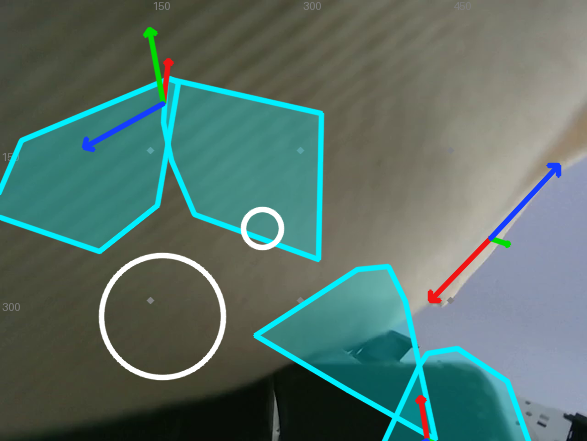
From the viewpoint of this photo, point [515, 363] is 74 centimeters away.
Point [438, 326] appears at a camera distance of 81 centimeters.
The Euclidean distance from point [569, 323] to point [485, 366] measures 18 centimeters.
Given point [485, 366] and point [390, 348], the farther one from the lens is point [485, 366].
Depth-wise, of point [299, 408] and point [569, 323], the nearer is point [299, 408].
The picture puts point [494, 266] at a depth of 76 centimeters.
